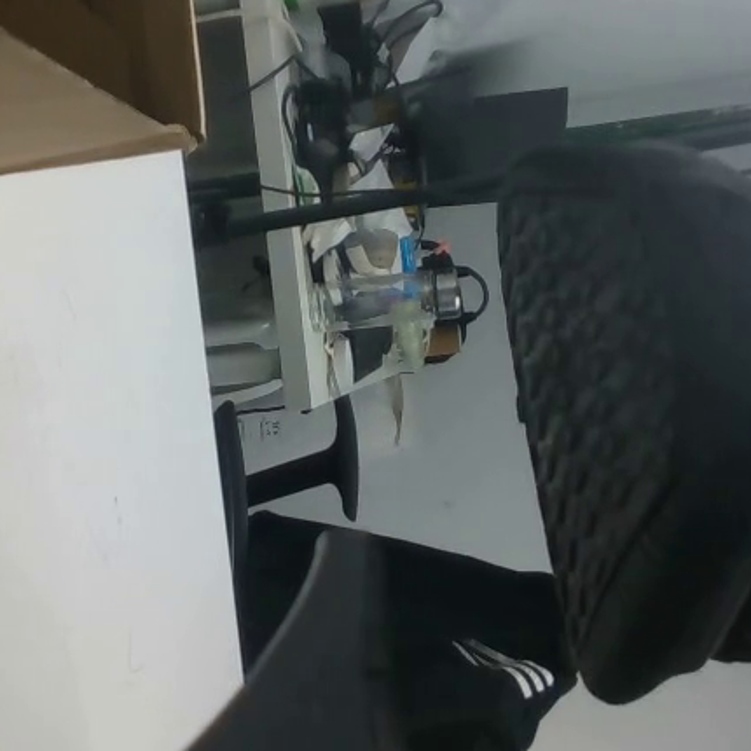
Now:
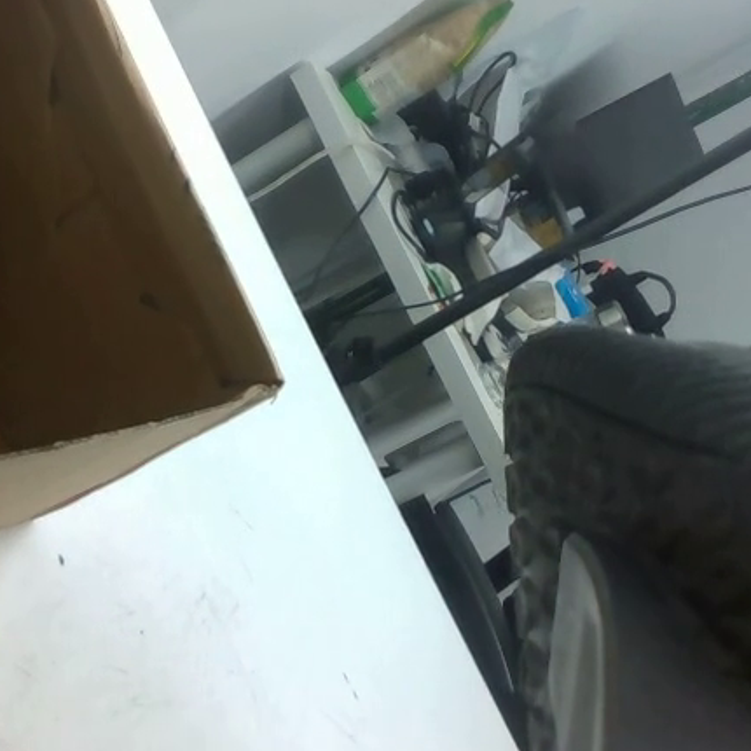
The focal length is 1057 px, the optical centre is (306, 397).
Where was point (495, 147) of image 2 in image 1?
[394, 83]
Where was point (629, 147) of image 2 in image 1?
[505, 143]
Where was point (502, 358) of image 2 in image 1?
[332, 285]
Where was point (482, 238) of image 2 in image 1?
[351, 168]
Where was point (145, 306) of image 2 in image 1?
[82, 0]
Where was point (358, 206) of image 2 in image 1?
[252, 82]
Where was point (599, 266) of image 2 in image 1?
[436, 246]
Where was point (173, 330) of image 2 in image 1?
[104, 38]
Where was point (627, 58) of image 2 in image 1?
[538, 58]
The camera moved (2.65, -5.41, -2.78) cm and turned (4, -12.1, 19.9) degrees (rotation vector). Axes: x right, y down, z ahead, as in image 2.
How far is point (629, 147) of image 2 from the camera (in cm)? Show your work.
Same point in image 1: (505, 143)
Lens distortion: small
Corrected for the turn = (505, 143) rotated by (-4, 12.1, -19.9) degrees = (647, 113)
Shift in y = 113 − 147 = -34 px
Pixels from centre = 113 − 397 = -284 px
Depth = (focal length × move down − pixels from centre × move ahead) / shift = (1057 × (-5.41) − (-284) × (-2.78)) / (-34) = (-5718.37 − 789.52) / (-34) = -6507.89 / (-34) = 191.4 cm
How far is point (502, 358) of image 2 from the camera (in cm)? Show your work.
Same point in image 1: (332, 285)
Lens distortion: small
Corrected for the turn = (332, 285) rotated by (-4, 12.1, -19.9) degrees = (526, 315)
Shift in y = 315 − 358 = -43 px
Pixels from centre = 315 − 397 = -82 px
Depth = (focal length × move down − pixels from centre × move ahead) / shift = (1057 × (-5.41) − (-82) × (-2.78)) / (-43) = (-5718.37 − 227.96) / (-43) = -5946.33 / (-43) = 138.3 cm
